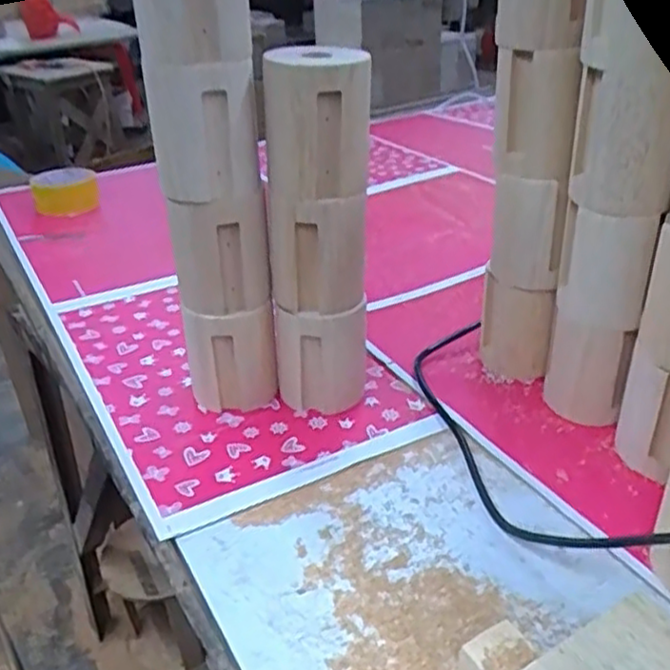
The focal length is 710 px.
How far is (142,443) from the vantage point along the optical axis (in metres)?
0.61

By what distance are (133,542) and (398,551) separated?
757mm

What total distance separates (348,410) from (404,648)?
0.819 ft

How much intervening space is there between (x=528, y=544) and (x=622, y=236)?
23.7 centimetres

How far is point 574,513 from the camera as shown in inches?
21.12

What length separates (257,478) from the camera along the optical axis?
566 millimetres

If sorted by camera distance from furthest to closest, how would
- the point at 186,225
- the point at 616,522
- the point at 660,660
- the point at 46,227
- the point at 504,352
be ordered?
the point at 46,227 > the point at 504,352 > the point at 186,225 > the point at 616,522 > the point at 660,660

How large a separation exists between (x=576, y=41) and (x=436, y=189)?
2.034ft

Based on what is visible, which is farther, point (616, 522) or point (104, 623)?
point (104, 623)

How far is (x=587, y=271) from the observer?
1.847 feet

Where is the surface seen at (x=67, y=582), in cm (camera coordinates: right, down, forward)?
(-51.2, 47.4, 135.3)

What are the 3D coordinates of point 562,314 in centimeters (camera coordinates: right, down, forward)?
(19.3, -1.7, 60.1)

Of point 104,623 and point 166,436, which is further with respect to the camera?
point 104,623

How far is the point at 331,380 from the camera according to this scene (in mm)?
636

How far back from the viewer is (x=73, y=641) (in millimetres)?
1229

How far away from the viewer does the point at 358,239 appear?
582 millimetres

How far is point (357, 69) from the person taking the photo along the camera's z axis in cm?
52.9

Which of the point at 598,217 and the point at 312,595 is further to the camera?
the point at 598,217

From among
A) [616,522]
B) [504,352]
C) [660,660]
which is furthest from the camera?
[504,352]

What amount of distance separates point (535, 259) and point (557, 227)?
1.52 inches

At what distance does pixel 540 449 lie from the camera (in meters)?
0.60

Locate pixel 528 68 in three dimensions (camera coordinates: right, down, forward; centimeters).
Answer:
(15.4, -21.1, 56.2)

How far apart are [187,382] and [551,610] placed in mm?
389
